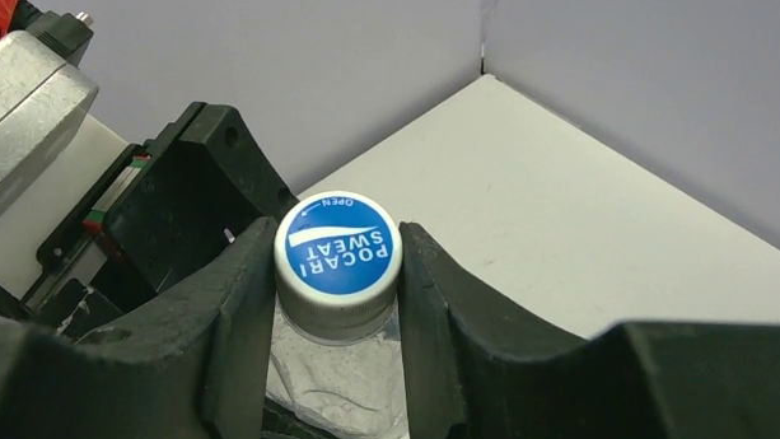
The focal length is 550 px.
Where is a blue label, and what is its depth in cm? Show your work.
Position in the image: (337, 243)
Edges: (285, 246), (392, 246)
Size in the image = 392 - 285 = 107 px
True size ≈ 2.5 cm
Depth = focal length * true size / size in the image = 550 * 2.5 / 107 = 12.9 cm
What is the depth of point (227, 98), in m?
0.72
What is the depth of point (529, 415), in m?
0.05
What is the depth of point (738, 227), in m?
0.73
